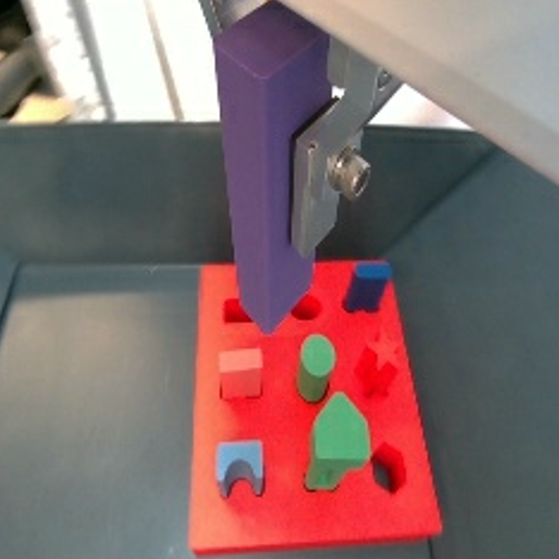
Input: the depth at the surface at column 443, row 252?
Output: 45.8 centimeters
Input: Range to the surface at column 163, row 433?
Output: 41.0 centimeters
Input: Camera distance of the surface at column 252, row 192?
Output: 12.7 centimeters
